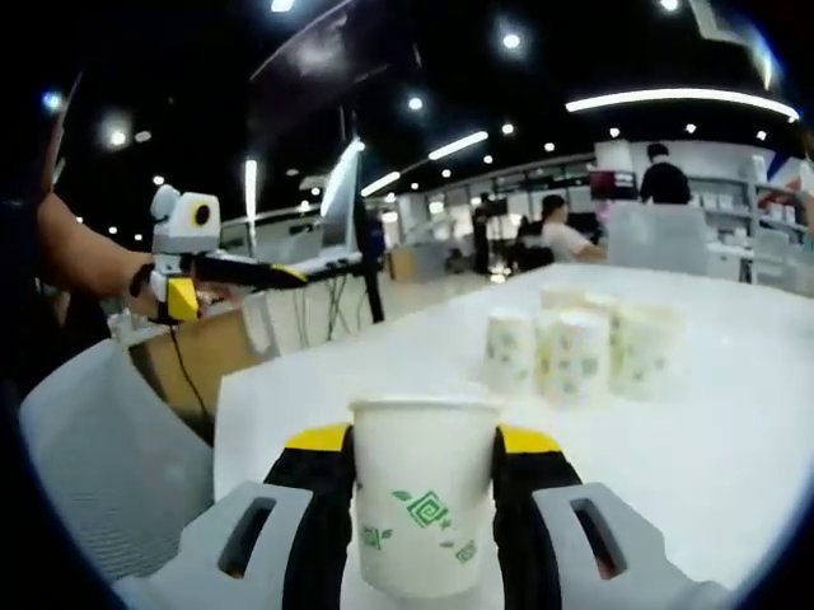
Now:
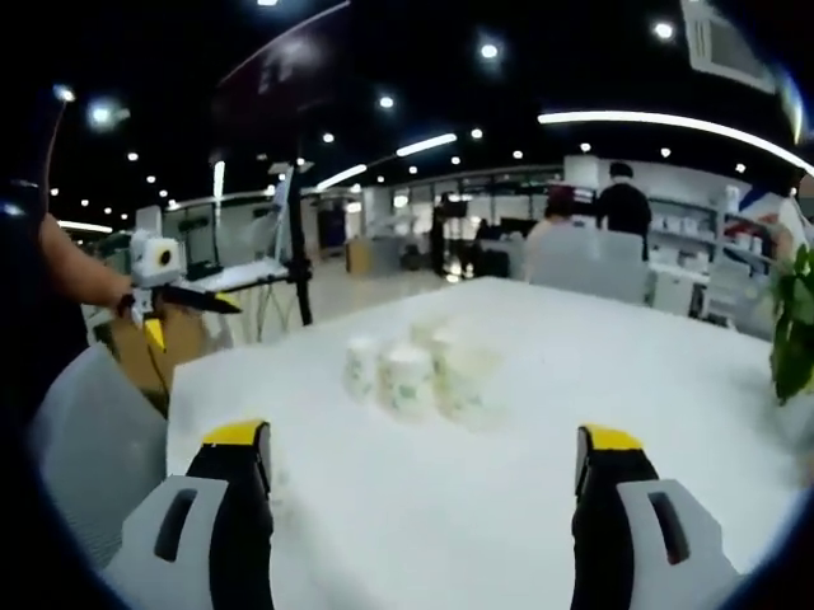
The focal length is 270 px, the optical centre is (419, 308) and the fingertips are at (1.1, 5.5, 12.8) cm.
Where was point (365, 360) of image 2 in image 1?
[519, 333]
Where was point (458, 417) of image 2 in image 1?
[635, 390]
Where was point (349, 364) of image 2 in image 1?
[494, 341]
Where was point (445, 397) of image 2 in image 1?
[619, 368]
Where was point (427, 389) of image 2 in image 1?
[606, 360]
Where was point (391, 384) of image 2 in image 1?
[565, 360]
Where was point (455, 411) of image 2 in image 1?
[633, 383]
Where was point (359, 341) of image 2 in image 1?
[501, 311]
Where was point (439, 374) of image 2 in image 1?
[615, 339]
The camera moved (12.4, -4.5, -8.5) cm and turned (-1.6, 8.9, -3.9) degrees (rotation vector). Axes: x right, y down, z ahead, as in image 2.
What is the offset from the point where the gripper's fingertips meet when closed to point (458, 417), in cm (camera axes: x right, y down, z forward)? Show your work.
Match in image 1: (635, 390)
Lens distortion: too large to triangulate
Estimated depth: about 31.3 cm
Right of the camera: about 4.9 cm
Down from the camera: about 13.5 cm
Offset = (right, down, depth) - fingertips = (4.9, 13.5, 31.3) - (1.1, 5.5, 12.8) = (3.8, 8.0, 18.5) cm
Between the fingers? no
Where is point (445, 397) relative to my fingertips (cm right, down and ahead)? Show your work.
Match in image 1: (619, 368)
Lens distortion: too large to triangulate
Estimated depth: about 31.2 cm
Right of the camera: about 3.2 cm
Down from the camera: about 10.7 cm
Offset = (right, down, depth) - fingertips = (3.2, 10.7, 31.2) - (1.1, 5.5, 12.8) = (2.1, 5.2, 18.4) cm
Between the fingers? no
